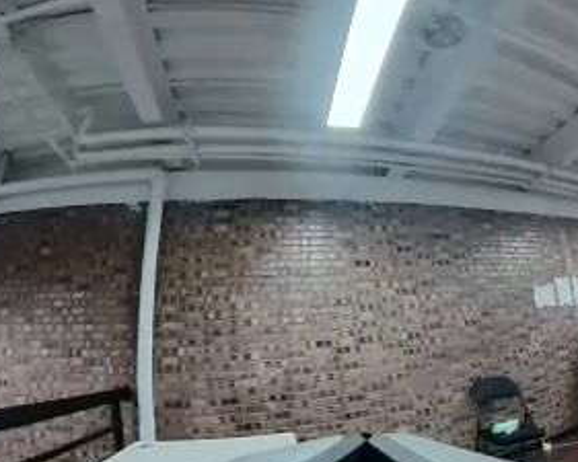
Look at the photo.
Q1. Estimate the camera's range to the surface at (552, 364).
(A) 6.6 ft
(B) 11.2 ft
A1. A

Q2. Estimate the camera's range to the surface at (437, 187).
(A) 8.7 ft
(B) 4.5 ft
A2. A

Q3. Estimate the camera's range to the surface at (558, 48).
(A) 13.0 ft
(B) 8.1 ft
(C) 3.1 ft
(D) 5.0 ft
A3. D

